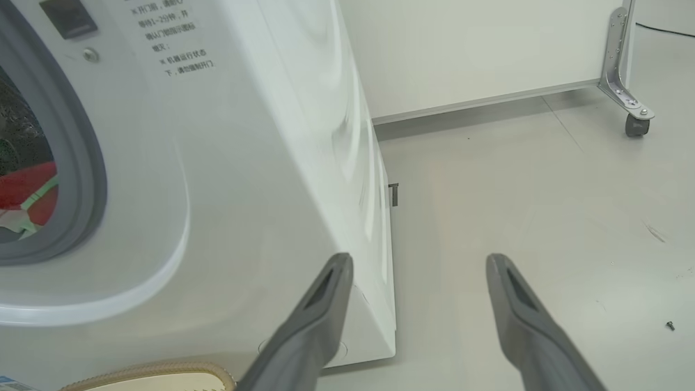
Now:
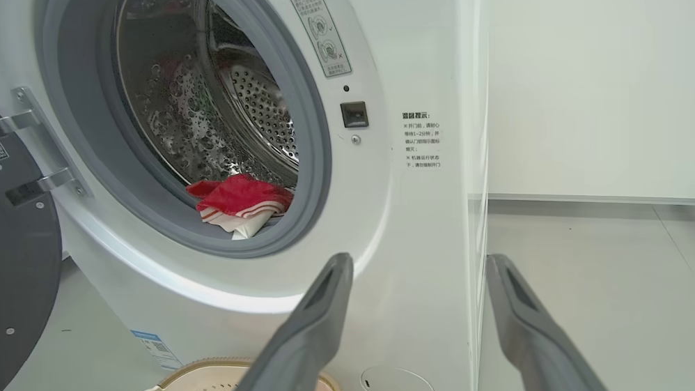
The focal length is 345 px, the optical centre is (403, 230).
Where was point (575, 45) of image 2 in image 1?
out of view
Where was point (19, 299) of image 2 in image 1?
out of view
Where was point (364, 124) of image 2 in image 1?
[90, 28]
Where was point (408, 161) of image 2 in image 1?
[166, 67]
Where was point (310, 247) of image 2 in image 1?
[119, 224]
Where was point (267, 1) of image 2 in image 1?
out of view
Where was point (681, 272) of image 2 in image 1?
[576, 157]
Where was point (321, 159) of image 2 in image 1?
[59, 98]
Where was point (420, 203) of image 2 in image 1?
[215, 129]
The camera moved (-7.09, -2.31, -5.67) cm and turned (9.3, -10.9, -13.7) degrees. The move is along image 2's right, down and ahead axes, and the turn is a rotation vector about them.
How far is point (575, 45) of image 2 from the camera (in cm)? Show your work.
Same point in image 1: out of view, so can't triangulate
Depth ~ 65.0 cm
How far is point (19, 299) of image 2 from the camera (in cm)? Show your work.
Same point in image 1: out of view, so can't triangulate
Depth ~ 33.6 cm
